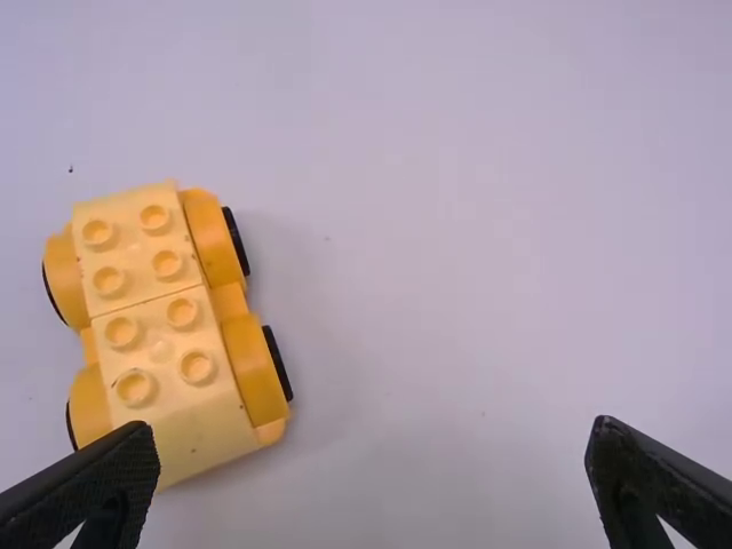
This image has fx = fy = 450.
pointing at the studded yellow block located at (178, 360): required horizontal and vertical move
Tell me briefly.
That's 0.051 metres to the left and 0.001 metres up.
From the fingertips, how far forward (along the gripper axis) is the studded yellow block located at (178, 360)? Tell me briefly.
About 0.028 metres along the axis.
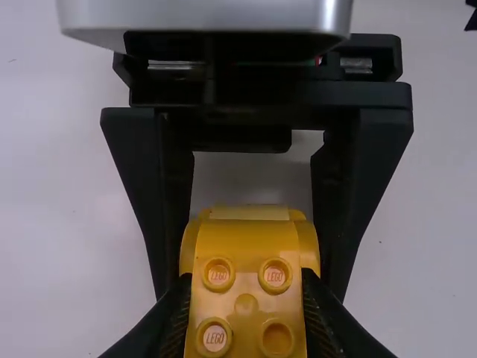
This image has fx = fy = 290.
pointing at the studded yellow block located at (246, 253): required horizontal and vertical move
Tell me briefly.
That's 0.000 metres to the left and 0.015 metres up.
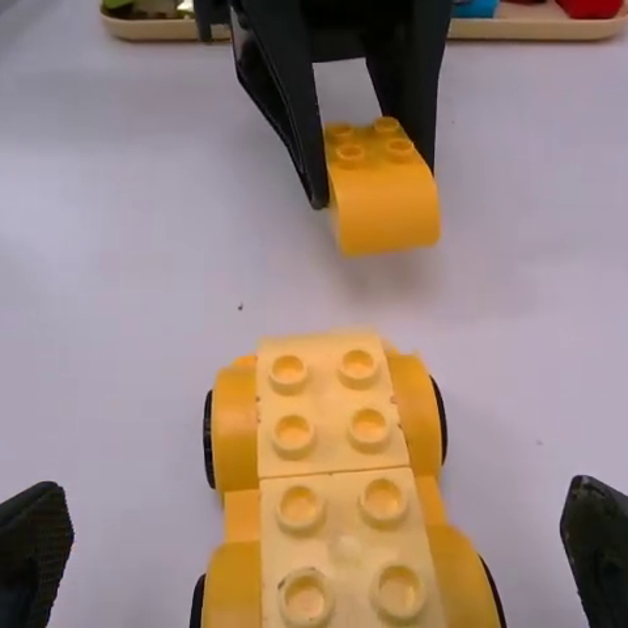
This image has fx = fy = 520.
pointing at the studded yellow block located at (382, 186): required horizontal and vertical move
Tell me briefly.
That's 0.021 metres to the right and 0.041 metres up.
